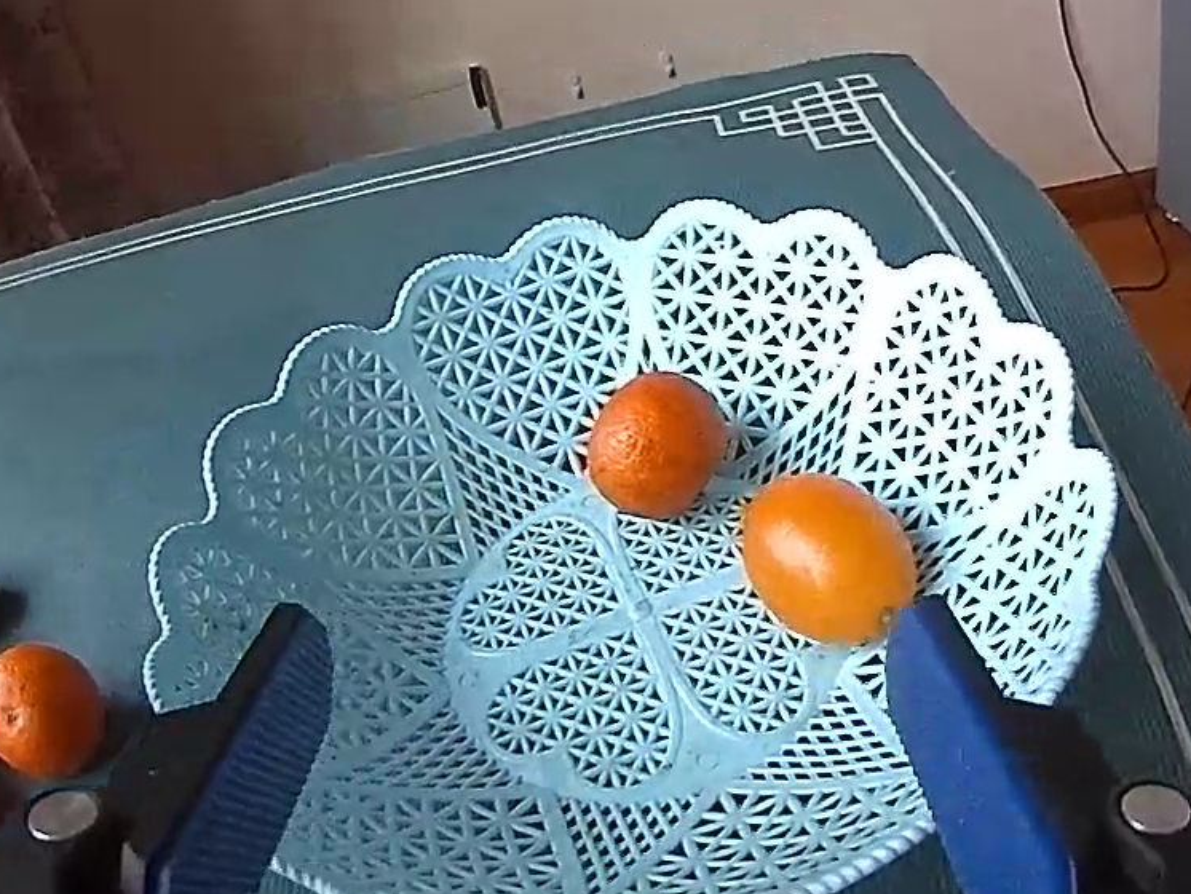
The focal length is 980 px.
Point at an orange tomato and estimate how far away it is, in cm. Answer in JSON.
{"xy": [826, 556], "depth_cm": 20.9}
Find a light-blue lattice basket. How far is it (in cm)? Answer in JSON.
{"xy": [578, 743], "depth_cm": 21.6}
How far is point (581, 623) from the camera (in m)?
0.243
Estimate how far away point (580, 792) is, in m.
0.206
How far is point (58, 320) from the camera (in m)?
0.460
